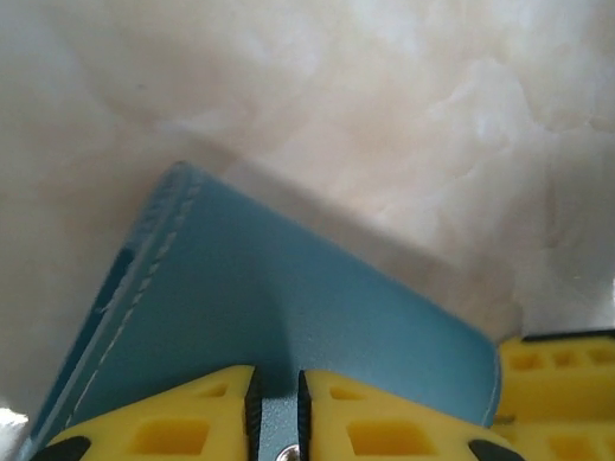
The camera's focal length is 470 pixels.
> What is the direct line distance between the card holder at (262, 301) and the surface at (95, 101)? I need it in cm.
4.9 centimeters
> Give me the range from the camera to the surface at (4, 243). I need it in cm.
8.2 centimeters
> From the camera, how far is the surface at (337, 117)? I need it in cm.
11.3 centimeters
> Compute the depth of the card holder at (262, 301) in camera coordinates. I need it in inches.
3.5 inches
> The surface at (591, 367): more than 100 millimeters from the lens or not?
Yes
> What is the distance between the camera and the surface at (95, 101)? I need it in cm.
8.4 centimeters
